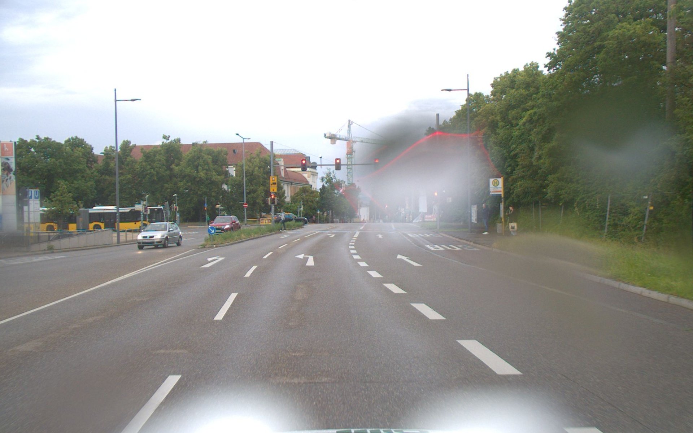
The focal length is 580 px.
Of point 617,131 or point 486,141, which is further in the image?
point 486,141

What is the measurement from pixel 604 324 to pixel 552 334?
42.2 inches

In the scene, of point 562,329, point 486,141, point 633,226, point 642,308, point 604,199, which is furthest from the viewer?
point 486,141

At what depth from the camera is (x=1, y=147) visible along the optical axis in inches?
2441

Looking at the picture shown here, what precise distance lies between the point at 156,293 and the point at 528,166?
88.0 feet

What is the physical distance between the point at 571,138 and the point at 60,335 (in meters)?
27.5

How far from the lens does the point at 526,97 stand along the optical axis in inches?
1576

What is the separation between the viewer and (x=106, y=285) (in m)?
13.3

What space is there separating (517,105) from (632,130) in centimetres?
1794

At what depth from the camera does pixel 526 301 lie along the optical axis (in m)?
10.2

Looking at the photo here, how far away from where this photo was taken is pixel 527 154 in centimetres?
3448

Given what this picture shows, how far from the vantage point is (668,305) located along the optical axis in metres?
9.76

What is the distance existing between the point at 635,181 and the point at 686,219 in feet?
11.5

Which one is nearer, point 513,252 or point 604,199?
point 513,252

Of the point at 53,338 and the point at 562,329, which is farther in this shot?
the point at 562,329

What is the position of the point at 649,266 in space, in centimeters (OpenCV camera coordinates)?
(622, 107, 1216)

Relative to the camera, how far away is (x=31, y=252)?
30271 mm

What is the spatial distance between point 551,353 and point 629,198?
19.7m

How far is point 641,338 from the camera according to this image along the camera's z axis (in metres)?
7.23

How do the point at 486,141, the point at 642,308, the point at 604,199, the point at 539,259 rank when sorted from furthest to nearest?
1. the point at 486,141
2. the point at 604,199
3. the point at 539,259
4. the point at 642,308

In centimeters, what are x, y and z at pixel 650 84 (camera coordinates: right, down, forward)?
(1301, -535, 2542)

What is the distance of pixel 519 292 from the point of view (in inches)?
450

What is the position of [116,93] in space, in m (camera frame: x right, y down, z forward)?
(-16.39, -7.94, 40.51)
